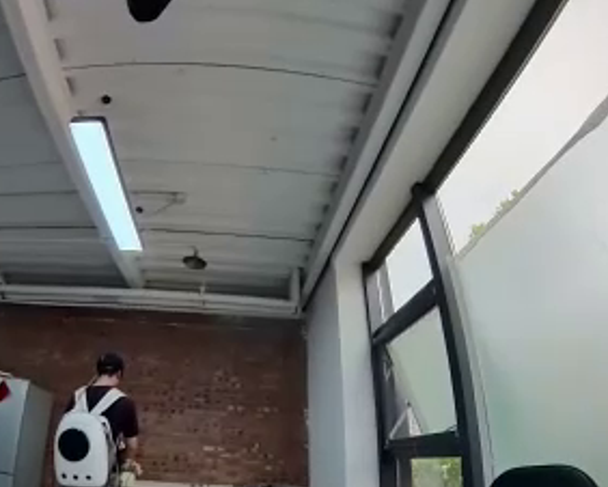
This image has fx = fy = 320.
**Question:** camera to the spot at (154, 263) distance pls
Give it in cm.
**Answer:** 306.8 centimetres

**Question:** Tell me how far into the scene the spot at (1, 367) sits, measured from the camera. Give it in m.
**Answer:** 2.426 metres

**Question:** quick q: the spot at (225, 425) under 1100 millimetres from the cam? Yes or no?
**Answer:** no

